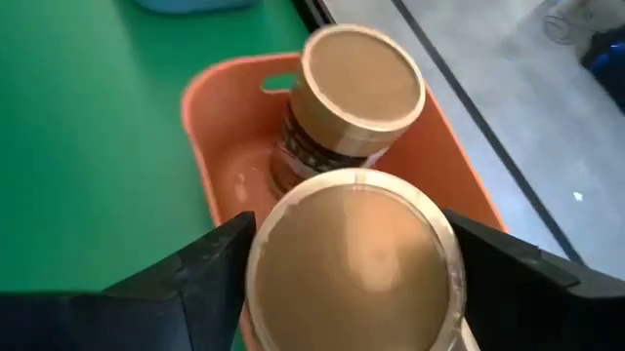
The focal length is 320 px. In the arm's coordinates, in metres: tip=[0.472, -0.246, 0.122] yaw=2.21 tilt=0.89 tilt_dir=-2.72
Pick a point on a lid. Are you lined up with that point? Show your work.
Lid: at (294, 243)
Going straight down, the gripper lands at: (342, 229)
Offset right in the picture ≈ -0.020 m
Offset up in the picture ≈ -0.011 m
Picture right, in the arm's axes = (cos(yaw), sin(yaw)) = (cos(2.21), sin(2.21)) = (-0.597, 0.803)
Picture up, in the arm's axes = (-sin(yaw), cos(yaw)) = (-0.803, -0.597)
Move = offset right × picture right + offset up × picture up = -0.020 × (-0.597, 0.803) + (-0.011) × (-0.803, -0.597) = (0.021, -0.009) m
Target = tip + move = (0.472, -0.246) + (0.021, -0.009) = (0.493, -0.255) m
Distance to move = √(0.021² + (-0.009)²) = 0.023 m
Lined up (within 0.02 m)? 0.023 ≥ 0.02, so no
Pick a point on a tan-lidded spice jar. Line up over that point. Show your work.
Tan-lidded spice jar: at (352, 255)
Going straight down, the gripper lands at: (342, 229)
Offset right in the picture ≈ -0.006 m, ignoring height (the point only appears right of the landing spot because of the viewpoint)
Offset up in the picture ≈ -0.015 m
Picture right, in the arm's axes = (cos(yaw), sin(yaw)) = (cos(2.21), sin(2.21)) = (-0.597, 0.803)
Picture up, in the arm's axes = (-sin(yaw), cos(yaw)) = (-0.803, -0.597)
Move = offset right × picture right + offset up × picture up = -0.006 × (-0.597, 0.803) + (-0.015) × (-0.803, -0.597) = (0.016, 0.004) m
Target = tip + move = (0.472, -0.246) + (0.016, 0.004) = (0.488, -0.242) m
Distance to move = √(0.016² + 0.004²) = 0.016 m
Lined up to begin with (within 0.02 m)? 0.016 < 0.02, so yes
